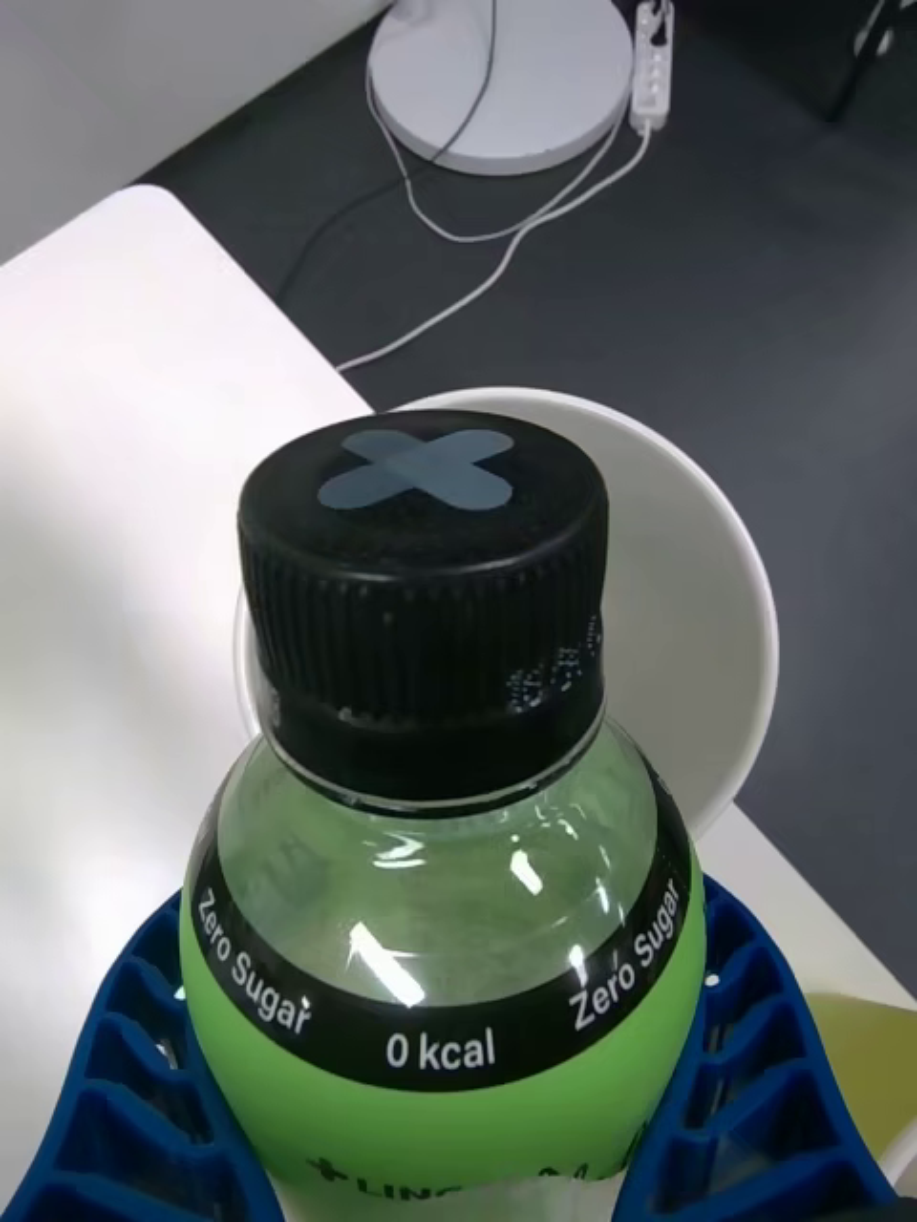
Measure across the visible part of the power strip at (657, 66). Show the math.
Real span ≈ 7.7 cm
Endpoints: (635, 65), (671, 67)
Span in pixels = √((671 - 635)² + (67 - 65)²) = 36 px
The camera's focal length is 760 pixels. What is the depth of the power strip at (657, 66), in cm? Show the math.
Distance = focal length × real span / span in pixels = 760 × 7.7 / 36 = 162.6 cm
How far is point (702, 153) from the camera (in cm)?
155.6
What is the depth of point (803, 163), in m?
1.536
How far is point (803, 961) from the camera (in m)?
0.456
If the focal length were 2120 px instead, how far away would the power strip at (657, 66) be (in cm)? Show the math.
Distance = focal length × real span / span in pixels = 2120 × 7.7 / 36 = 453.4 cm
